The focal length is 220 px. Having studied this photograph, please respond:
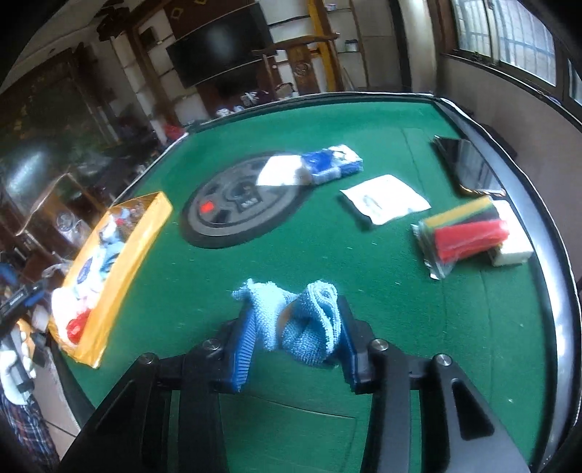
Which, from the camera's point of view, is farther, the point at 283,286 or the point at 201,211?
the point at 201,211

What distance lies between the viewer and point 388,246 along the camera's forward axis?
21.0 centimetres

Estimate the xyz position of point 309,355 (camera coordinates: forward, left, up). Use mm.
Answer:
(90, -7, -48)

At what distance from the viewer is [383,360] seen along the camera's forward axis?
65 mm

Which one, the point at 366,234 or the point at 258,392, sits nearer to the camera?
the point at 258,392

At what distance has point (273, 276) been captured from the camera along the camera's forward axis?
0.224m

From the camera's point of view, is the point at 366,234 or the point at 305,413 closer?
the point at 305,413

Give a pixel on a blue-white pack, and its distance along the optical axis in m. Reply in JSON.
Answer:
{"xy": [320, 165], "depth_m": 0.286}

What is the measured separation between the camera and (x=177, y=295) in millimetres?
240

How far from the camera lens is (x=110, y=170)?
4.256 feet

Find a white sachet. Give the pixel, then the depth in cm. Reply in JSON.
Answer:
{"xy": [385, 198], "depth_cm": 24.3}

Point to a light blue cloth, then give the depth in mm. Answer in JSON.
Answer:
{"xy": [302, 327], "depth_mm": 98}

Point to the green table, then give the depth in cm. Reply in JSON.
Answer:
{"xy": [363, 276], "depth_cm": 19.8}

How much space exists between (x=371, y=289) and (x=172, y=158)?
0.673m

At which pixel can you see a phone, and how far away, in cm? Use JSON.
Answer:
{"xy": [469, 165], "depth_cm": 24.0}

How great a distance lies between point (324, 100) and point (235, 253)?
0.530m

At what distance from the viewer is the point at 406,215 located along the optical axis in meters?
0.228

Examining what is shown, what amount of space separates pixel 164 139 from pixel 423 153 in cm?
329.1

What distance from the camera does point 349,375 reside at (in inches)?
2.61

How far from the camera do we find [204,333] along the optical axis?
20.0 centimetres

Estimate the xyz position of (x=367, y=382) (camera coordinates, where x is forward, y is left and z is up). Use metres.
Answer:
(0.060, -0.025, -0.044)

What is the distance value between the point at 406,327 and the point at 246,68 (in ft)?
8.850
